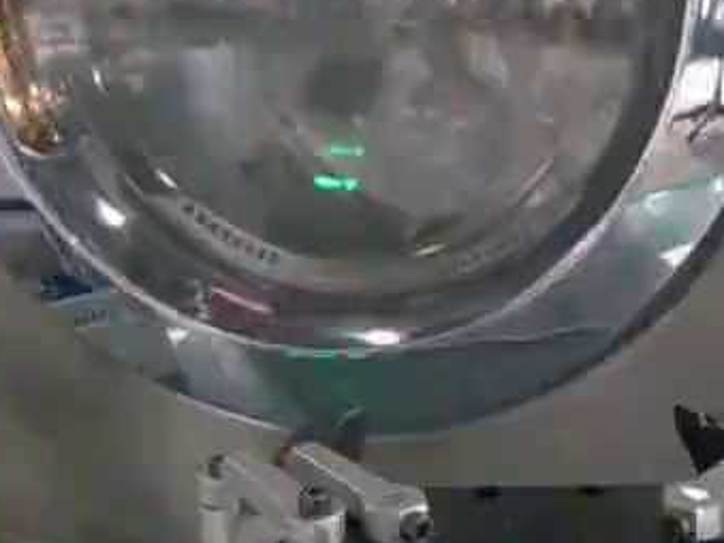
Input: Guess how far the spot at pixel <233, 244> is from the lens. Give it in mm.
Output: I'd say 564 mm.
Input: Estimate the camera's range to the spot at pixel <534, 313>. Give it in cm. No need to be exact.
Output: 47 cm.
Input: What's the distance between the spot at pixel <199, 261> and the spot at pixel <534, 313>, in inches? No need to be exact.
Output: 10 in
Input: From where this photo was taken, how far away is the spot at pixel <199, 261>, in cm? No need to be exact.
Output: That's 56 cm.
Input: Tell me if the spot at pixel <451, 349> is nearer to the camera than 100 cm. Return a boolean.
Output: True
